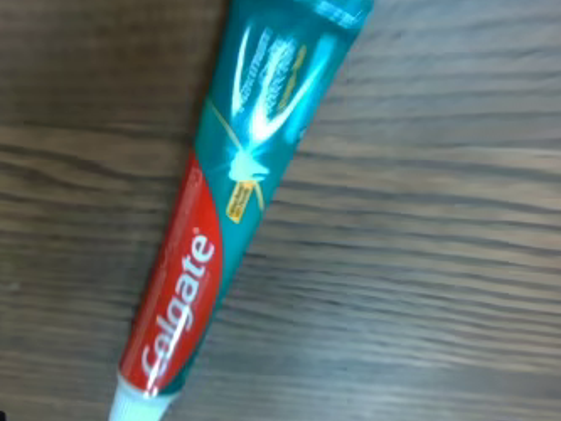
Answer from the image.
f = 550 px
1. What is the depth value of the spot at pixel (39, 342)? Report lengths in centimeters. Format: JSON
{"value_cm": 17.8}
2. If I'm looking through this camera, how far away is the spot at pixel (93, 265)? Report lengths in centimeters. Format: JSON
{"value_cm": 16.9}
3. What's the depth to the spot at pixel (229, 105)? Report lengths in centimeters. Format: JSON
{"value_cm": 13.9}
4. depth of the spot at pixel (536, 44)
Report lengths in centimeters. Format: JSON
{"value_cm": 14.8}
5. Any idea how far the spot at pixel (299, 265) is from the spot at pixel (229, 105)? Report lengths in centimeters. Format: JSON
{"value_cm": 5.6}
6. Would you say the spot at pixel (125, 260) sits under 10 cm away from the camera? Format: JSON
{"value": false}
